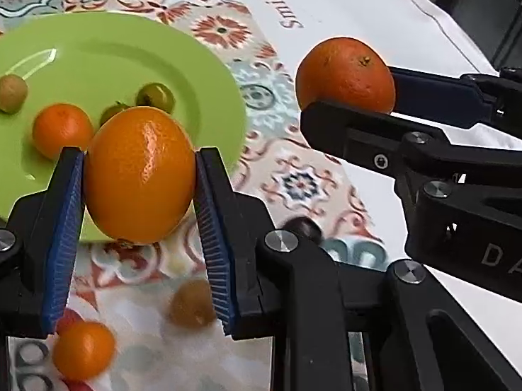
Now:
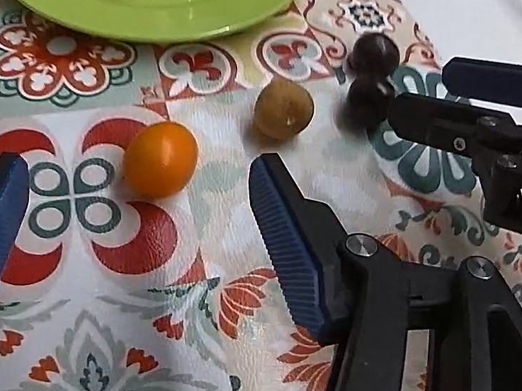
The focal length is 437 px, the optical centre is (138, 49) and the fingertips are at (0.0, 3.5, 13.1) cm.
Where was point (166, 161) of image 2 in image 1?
[88, 355]
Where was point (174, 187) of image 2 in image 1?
[94, 373]
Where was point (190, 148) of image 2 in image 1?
[109, 344]
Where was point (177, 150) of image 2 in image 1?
[97, 347]
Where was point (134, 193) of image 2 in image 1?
[63, 375]
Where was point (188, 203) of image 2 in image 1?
[109, 381]
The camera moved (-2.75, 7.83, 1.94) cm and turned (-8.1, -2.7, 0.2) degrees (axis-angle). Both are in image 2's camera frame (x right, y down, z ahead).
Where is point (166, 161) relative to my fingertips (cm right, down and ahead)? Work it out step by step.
In image 1: (88, 355)
Lens distortion: too large to triangulate
Depth ~ 16.9 cm
Right of the camera ~ 1.1 cm
Down from the camera ~ 4.5 cm
Offset = (right, down, depth) - fingertips = (1.1, 4.5, 16.9) - (0.0, 3.5, 13.1) = (1.1, 1.0, 3.8) cm
Between the fingers? no
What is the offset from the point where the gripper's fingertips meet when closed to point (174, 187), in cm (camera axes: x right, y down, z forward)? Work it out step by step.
In image 1: (94, 373)
Lens distortion: too large to triangulate
Depth ~ 17.0 cm
Right of the camera ~ 1.4 cm
Down from the camera ~ 5.6 cm
Offset = (right, down, depth) - fingertips = (1.4, 5.6, 17.0) - (0.0, 3.5, 13.1) = (1.4, 2.1, 3.9) cm
Between the fingers? no
